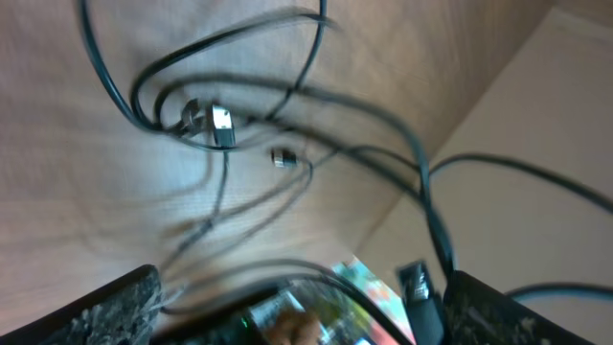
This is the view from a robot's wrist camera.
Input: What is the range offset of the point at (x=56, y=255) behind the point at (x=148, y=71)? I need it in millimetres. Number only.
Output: 33
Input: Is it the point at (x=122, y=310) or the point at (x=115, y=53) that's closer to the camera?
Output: point at (x=122, y=310)
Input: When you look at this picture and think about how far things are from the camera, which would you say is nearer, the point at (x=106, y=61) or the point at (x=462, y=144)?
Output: point at (x=106, y=61)
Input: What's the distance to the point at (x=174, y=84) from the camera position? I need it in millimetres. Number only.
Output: 184
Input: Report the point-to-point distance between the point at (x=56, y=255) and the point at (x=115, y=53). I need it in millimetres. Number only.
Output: 142
